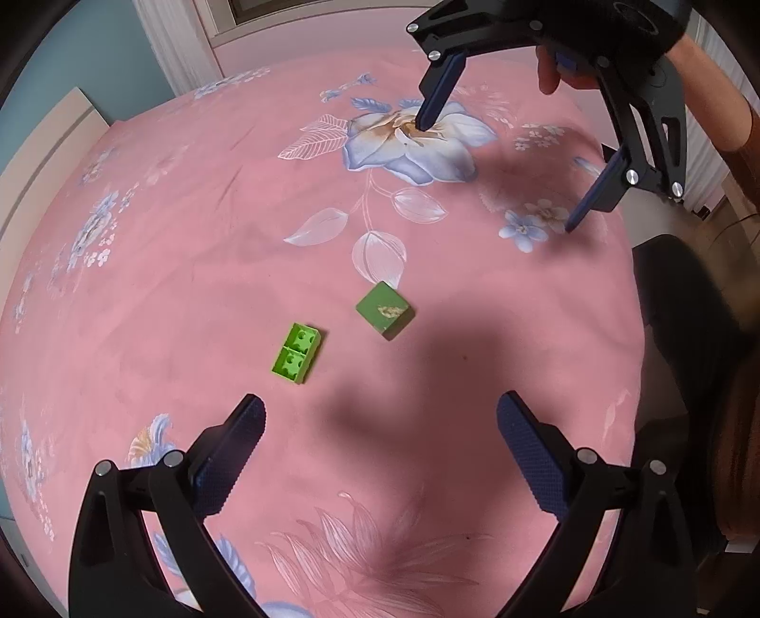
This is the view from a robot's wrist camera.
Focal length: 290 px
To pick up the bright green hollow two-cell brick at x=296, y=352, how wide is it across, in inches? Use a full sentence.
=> The breadth of the bright green hollow two-cell brick at x=296, y=352 is about 1.0 in.
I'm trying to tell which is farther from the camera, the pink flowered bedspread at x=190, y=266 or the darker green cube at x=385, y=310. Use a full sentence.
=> Seen from the camera, of the pink flowered bedspread at x=190, y=266 and the darker green cube at x=385, y=310 the further one is the pink flowered bedspread.
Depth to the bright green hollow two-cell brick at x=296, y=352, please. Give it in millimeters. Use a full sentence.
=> In camera coordinates, the bright green hollow two-cell brick at x=296, y=352 has a depth of 205 mm.
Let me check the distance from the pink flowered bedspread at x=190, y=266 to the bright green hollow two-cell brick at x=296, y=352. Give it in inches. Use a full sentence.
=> Taking depth into account, the pink flowered bedspread at x=190, y=266 and the bright green hollow two-cell brick at x=296, y=352 are 7.2 in apart.
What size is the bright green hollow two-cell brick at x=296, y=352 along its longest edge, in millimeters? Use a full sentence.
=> Measured end to end, the bright green hollow two-cell brick at x=296, y=352 is approximately 44 mm.
